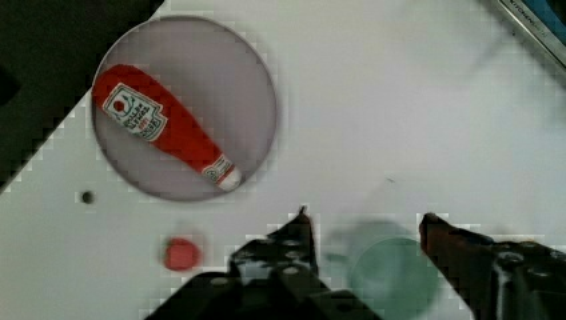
Prompt: Need to know if the point at (x=459, y=236) is further from the camera than the point at (x=355, y=248).
Response: no

Prompt: What's the depth of the point at (x=219, y=59) in this frame (cm)?
Response: 55.2

Prompt: Give the 3D distance separating the point at (x=479, y=228) and the point at (x=234, y=239). Report lengths in cm.
Response: 34.2

Prompt: Checking: how far is the point at (x=200, y=202) from my camera right now (cm)?
Response: 57.0

Prompt: Looking at this photo, what's the depth of the point at (x=479, y=228) (cm)?
Response: 58.2

Prompt: Estimate depth: the point at (x=135, y=174). Report lengths in cm.
Response: 56.0

Prompt: how about the point at (x=234, y=239), is it farther than 40 cm from the camera
Response: yes

